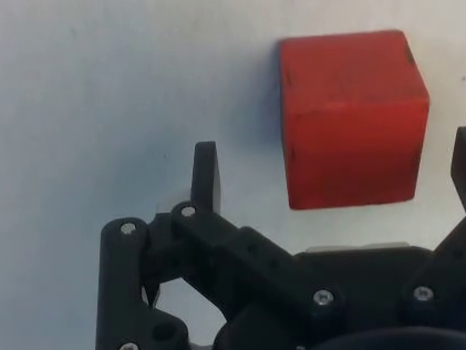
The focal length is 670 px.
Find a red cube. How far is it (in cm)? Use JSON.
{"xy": [354, 92], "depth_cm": 24.3}
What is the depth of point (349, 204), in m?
0.27
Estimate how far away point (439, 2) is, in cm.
26.5
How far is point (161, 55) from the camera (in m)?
0.28
